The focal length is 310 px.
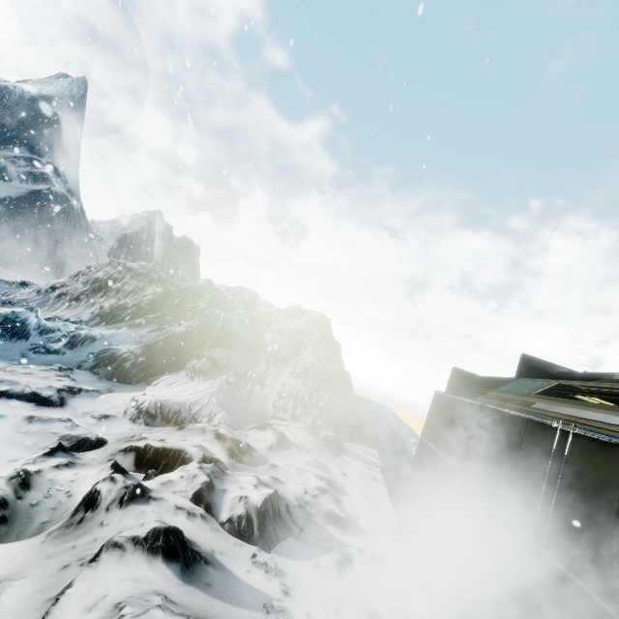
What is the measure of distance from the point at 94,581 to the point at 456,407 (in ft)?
24.1

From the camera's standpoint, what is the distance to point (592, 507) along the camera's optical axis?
10.4 ft

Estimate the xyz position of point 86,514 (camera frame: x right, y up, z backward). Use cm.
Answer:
(-277, -255, -385)

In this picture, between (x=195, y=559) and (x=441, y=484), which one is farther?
(x=441, y=484)

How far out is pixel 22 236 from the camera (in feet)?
106

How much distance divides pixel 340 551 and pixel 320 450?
456 centimetres

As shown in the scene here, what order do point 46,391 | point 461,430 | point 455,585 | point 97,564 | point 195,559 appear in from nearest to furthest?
1. point 97,564
2. point 195,559
3. point 455,585
4. point 461,430
5. point 46,391

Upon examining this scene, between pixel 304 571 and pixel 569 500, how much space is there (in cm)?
334

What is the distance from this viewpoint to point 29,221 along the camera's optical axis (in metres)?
33.3

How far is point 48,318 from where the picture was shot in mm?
13586

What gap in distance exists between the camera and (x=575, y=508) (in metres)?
3.35

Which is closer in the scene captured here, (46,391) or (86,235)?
(46,391)

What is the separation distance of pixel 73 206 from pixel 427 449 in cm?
4789

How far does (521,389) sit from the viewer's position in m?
6.64

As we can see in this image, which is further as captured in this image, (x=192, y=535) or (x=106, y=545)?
(x=192, y=535)

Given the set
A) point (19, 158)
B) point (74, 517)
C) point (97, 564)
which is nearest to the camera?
point (97, 564)

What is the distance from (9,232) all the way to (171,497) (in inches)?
1611

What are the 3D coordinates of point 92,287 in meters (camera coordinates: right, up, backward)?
(-12.97, 1.30, -18.48)

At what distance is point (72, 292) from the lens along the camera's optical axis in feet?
59.1

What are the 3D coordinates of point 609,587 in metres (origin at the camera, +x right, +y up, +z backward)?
(2.66, -2.46, -2.74)

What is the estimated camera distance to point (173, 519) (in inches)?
157

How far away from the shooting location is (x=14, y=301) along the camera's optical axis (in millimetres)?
16094

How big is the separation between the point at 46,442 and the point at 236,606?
529cm
